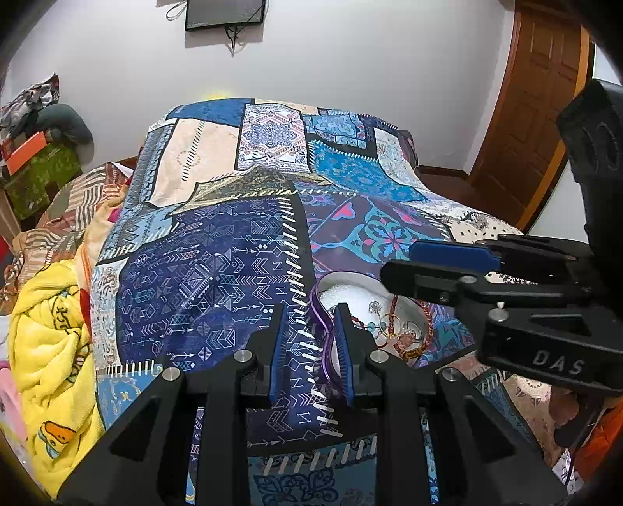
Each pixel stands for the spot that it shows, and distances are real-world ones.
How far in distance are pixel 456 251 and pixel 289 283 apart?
142 mm

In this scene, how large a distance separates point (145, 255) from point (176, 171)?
0.861 feet

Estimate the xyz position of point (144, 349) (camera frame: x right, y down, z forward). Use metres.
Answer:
(-0.146, 0.086, 0.157)

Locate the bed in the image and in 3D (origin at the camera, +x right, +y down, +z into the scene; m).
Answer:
(218, 272), at (-0.082, 0.019, 0.196)

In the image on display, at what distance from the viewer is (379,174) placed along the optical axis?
612mm

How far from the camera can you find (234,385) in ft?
0.21

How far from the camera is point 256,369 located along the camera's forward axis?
0.07 metres

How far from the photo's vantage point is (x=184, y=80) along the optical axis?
92.0 cm

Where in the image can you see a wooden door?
[537,117]

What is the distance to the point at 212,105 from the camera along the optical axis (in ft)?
1.80

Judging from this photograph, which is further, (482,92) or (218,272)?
(482,92)

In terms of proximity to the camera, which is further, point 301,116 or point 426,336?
point 301,116

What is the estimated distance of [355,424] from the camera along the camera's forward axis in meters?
0.13

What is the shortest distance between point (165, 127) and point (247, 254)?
0.49 meters

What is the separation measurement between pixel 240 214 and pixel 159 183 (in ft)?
0.86

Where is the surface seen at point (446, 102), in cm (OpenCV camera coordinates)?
(102.3, -114.4, 136.5)

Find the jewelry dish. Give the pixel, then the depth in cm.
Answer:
(350, 296), 19.3 cm

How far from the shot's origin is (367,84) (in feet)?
3.97

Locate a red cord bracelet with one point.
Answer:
(424,331)

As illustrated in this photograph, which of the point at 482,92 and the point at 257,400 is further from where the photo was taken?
the point at 482,92

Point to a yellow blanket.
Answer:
(50, 350)

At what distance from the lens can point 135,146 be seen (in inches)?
42.11
